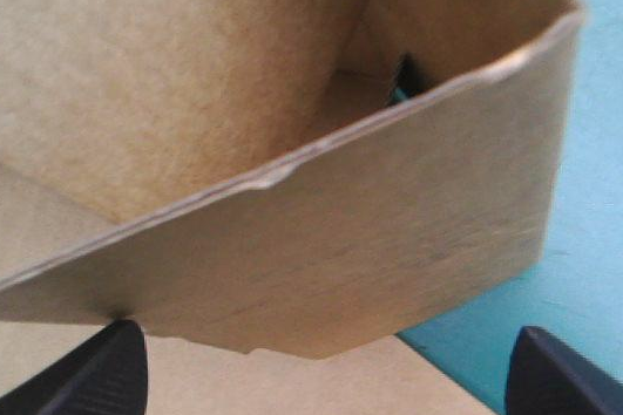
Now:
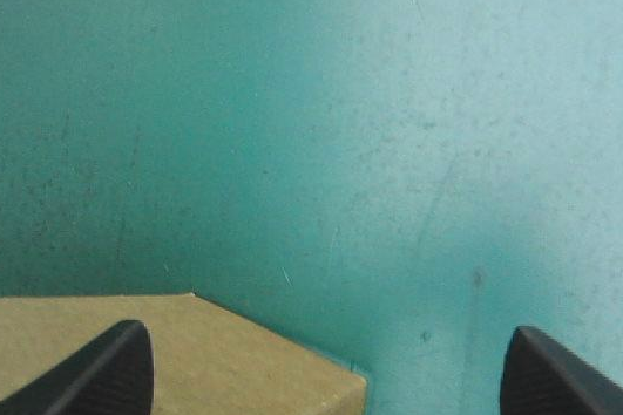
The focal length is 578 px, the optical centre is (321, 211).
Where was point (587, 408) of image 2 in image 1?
on the gripper
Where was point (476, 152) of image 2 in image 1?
out of view
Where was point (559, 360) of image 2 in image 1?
on the gripper
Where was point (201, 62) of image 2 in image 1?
out of view
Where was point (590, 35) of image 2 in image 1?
out of view
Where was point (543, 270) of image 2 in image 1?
out of view
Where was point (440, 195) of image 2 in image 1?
out of view
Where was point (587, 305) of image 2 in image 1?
out of view
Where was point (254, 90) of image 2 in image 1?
out of view
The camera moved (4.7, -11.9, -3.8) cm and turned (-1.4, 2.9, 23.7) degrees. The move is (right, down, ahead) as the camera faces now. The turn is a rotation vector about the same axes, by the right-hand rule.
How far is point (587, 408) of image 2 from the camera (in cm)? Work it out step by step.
In image 1: it moves with the camera, so can't triangulate
Depth ≈ 8.8 cm
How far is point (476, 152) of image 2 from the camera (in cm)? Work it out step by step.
In image 1: out of view, so can't triangulate
Depth ≈ 27.3 cm
